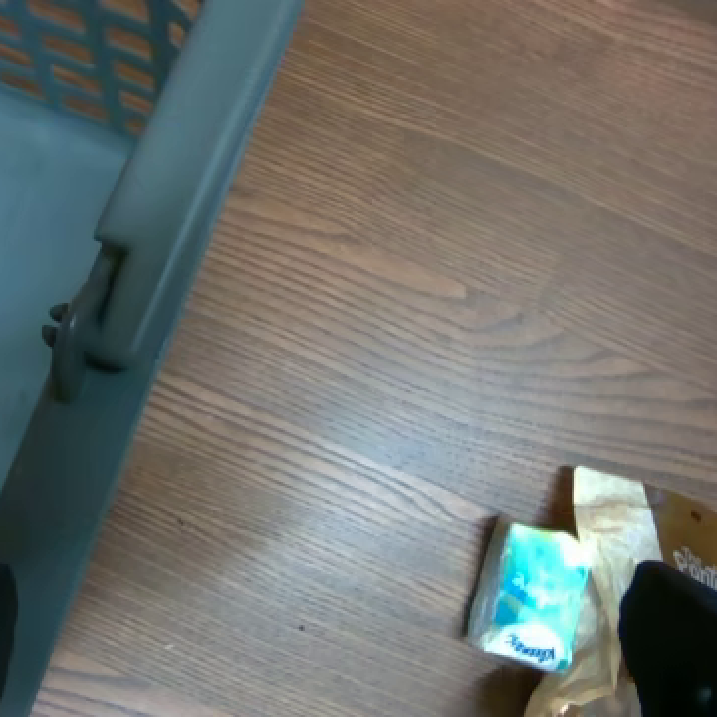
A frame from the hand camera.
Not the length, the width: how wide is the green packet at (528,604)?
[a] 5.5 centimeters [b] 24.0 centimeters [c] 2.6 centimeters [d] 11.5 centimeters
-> [a] 5.5 centimeters
